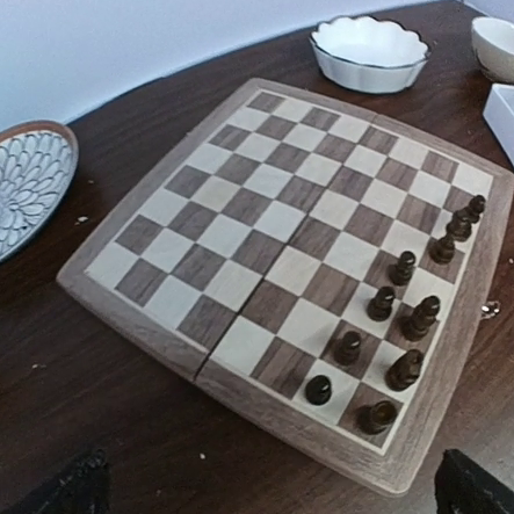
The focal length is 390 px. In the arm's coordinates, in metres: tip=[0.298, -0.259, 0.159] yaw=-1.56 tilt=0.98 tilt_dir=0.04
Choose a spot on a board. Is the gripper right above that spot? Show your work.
Board: at (248, 252)
Spot straight below the gripper: (287, 485)
Offset right in the image ≈ -0.024 m
Offset up in the image ≈ 0.153 m
Image right, in the arm's axes = (cos(yaw), sin(yaw)) = (cos(-1.56), sin(-1.56)) = (0.011, -1.000)
Image up, in the arm's axes = (-sin(yaw), cos(yaw)) = (1.000, 0.011)
Move = offset right * image right + offset up * image up = -0.024 * (0.011, -1.000) + 0.153 * (1.000, 0.011) = (0.153, 0.026) m
New position = tip + move = (0.298, -0.259) + (0.153, 0.026) = (0.451, -0.233) m
Length of the move = sqrt(0.153^2 + 0.026^2) = 0.155 m
Lined up (within 0.02 m)? 0.155 >= 0.02, so no
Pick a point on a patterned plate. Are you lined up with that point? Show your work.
Patterned plate: at (31, 156)
Spot straight below the gripper: (287, 485)
Offset right in the image ≈ -0.280 m
Offset up in the image ≈ 0.304 m
Image right, in the arm's axes = (cos(yaw), sin(yaw)) = (cos(-1.56), sin(-1.56)) = (0.011, -1.000)
Image up, in the arm's axes = (-sin(yaw), cos(yaw)) = (1.000, 0.011)
Move = offset right * image right + offset up * image up = -0.280 * (0.011, -1.000) + 0.304 * (1.000, 0.011) = (0.301, 0.283) m
New position = tip + move = (0.298, -0.259) + (0.301, 0.283) = (0.599, 0.024) m
Length of the move = sqrt(0.301^2 + 0.283^2) = 0.413 m
Lined up (within 0.02 m)? 0.413 >= 0.02, so no
